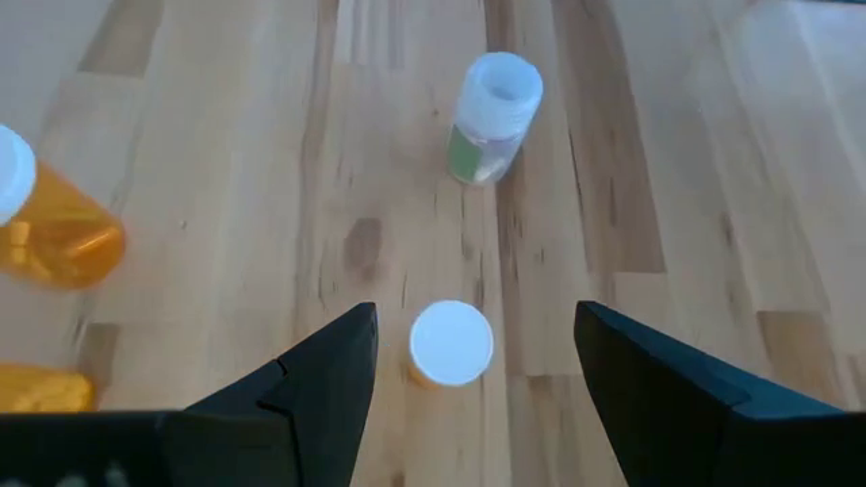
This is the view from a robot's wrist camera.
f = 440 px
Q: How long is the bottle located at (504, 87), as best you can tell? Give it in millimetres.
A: Somewhere around 64 mm.
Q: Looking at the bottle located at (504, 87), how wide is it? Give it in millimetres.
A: Something like 31 mm.
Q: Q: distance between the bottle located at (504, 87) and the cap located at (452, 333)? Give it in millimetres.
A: Somewhere around 100 mm.
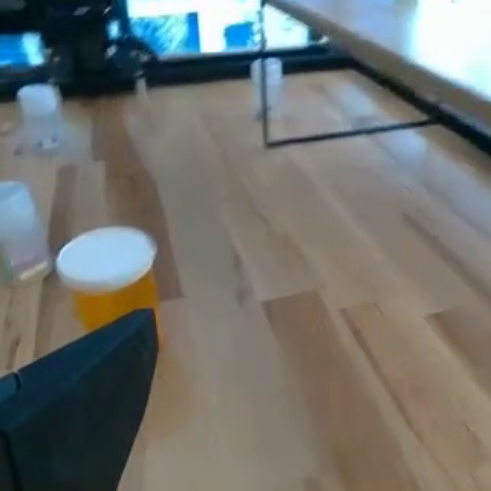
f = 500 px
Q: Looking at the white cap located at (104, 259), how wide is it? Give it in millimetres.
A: Something like 46 mm.
